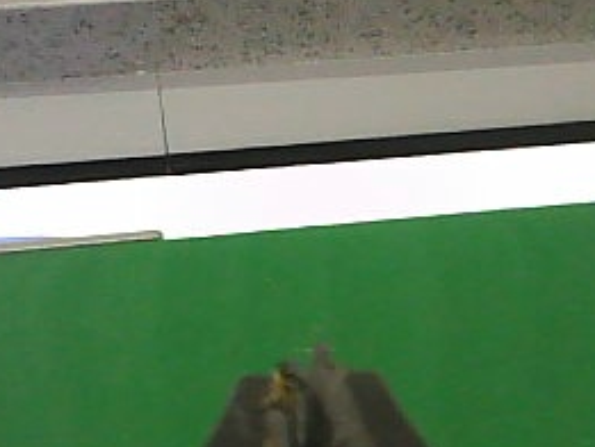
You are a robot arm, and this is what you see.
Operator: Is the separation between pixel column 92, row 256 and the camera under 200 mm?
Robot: no
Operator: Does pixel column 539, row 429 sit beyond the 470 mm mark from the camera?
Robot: no
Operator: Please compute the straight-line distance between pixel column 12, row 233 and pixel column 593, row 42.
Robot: about 296 mm
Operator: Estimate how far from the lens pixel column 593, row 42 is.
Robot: about 552 mm
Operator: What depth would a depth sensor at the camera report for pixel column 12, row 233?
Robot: about 520 mm
